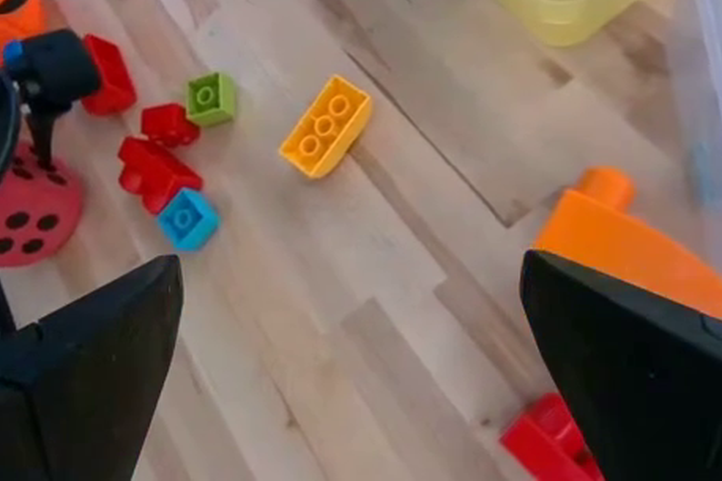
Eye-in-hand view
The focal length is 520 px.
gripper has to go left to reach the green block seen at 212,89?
yes

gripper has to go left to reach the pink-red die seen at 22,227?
yes

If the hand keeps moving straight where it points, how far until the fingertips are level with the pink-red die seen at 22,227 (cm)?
26.4 cm

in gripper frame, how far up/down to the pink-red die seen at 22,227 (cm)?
down: 10.7 cm

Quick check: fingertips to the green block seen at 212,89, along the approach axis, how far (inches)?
11.6 in

